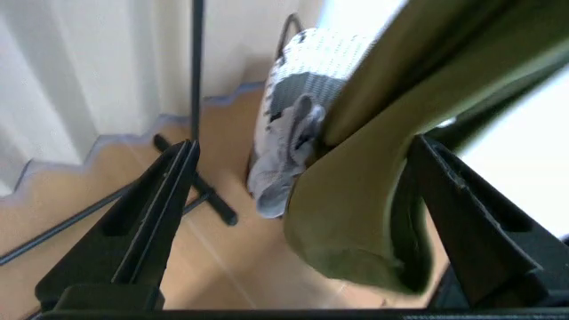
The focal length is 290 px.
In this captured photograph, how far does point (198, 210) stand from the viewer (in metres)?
0.89

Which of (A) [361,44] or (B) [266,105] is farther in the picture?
(A) [361,44]

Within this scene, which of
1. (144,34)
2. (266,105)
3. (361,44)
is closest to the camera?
(266,105)

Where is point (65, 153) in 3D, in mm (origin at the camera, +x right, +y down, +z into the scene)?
(-609, -19, 793)

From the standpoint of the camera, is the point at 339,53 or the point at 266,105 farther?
the point at 339,53

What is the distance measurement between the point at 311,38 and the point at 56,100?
0.67 metres

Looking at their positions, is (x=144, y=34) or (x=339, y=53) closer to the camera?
(x=144, y=34)

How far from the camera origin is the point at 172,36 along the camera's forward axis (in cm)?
79.7

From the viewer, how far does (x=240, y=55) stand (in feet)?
3.51

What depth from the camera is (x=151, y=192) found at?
0.15 metres

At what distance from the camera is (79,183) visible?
0.83 metres

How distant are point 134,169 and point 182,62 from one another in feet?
1.21

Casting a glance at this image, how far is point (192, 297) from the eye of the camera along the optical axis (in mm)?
749

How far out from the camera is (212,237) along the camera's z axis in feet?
2.80

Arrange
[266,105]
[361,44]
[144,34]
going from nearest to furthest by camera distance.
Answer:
[266,105], [144,34], [361,44]

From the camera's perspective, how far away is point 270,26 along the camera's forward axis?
107.0 cm

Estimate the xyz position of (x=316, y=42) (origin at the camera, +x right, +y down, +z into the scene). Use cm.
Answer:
(9.9, -34.9, 84.7)

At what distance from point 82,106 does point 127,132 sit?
17.0 cm

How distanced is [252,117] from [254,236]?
510 mm

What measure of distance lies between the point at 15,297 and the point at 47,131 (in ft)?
1.29

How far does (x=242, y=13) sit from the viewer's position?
0.92 metres

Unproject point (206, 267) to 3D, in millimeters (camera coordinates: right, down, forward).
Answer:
(-213, 301, 801)

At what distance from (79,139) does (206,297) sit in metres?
0.57
